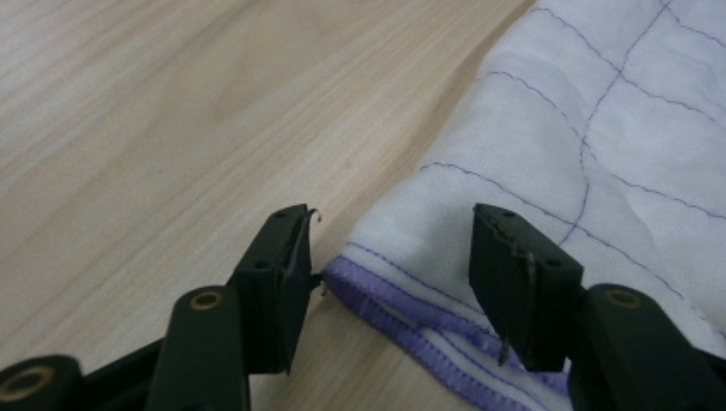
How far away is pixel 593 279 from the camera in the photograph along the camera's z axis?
100mm

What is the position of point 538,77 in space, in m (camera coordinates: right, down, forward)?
(0.069, -0.050, 0.145)

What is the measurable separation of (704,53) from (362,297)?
18.8 cm

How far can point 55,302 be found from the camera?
0.351ft

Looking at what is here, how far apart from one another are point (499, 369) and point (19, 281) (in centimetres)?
14.5

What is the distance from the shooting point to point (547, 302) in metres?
0.07

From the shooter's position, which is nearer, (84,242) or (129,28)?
(84,242)

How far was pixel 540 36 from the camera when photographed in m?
0.15

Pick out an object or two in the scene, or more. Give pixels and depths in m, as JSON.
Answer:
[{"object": "purple hem", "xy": [399, 326], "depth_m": 0.114}]

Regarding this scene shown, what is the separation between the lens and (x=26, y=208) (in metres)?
0.12

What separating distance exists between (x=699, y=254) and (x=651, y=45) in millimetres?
105

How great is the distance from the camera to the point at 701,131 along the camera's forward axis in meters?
0.15

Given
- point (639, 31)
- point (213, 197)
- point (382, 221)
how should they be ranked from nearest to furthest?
point (382, 221), point (213, 197), point (639, 31)

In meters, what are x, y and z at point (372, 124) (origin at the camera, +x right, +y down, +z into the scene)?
(0.003, -0.030, 0.139)

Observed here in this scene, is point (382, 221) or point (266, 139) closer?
point (382, 221)

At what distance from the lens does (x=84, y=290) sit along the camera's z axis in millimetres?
109

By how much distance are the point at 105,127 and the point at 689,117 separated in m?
0.22

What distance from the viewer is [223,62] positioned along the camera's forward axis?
142 mm
